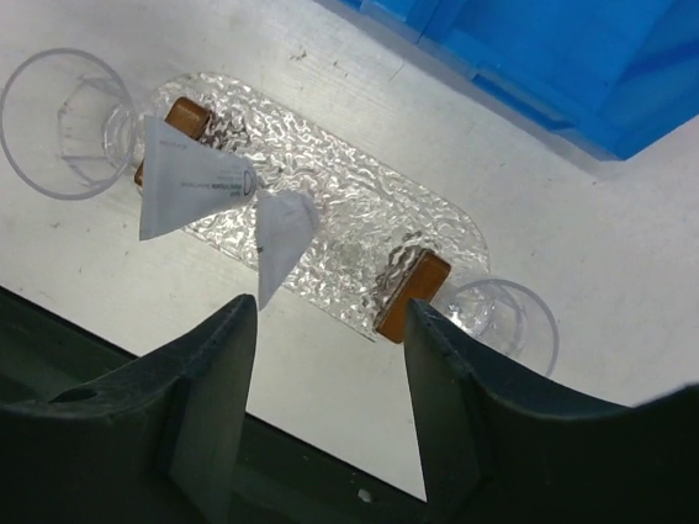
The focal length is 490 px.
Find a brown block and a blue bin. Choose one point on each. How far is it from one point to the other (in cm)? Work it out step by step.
Brown block: at (421, 282), depth ~ 29.2 cm
Blue bin: at (609, 46), depth ~ 34.4 cm
Offset in the image plane ~ 22.0 cm
Depth offset = 34.4 - 29.2 = 5.2 cm
Straight-line distance = sqrt(offset in the image plane**2 + depth offset**2) = sqrt(22.0**2 + 5.2**2) = 22.6 cm
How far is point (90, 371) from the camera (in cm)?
38.9
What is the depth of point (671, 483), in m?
0.036
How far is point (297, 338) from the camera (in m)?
0.385
